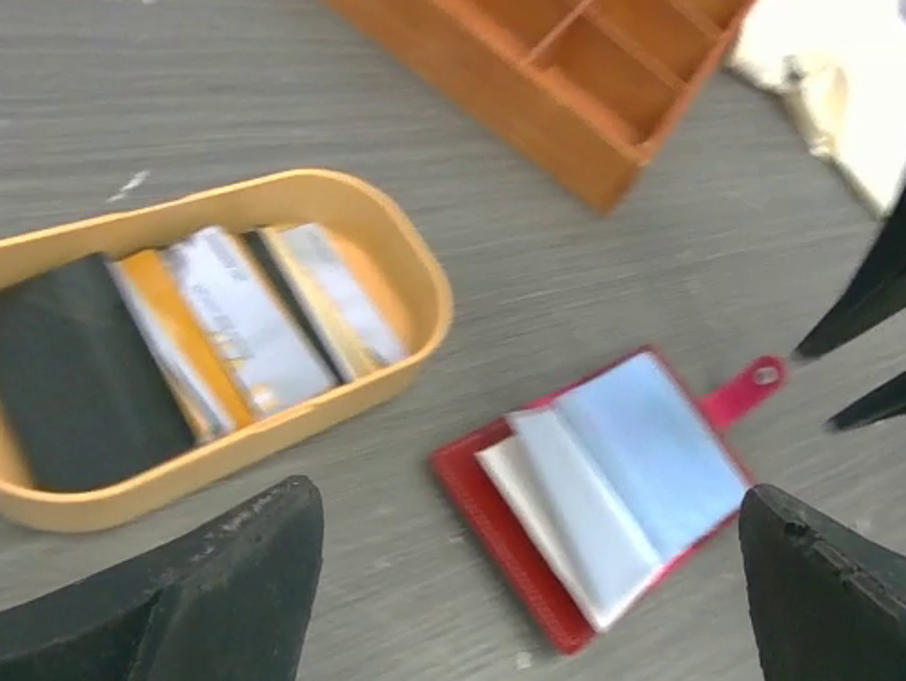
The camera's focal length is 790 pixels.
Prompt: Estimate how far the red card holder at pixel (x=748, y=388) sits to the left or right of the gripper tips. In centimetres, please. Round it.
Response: 12 centimetres right.

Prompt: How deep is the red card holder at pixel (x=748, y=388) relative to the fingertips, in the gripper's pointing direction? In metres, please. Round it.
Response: 0.20 metres.

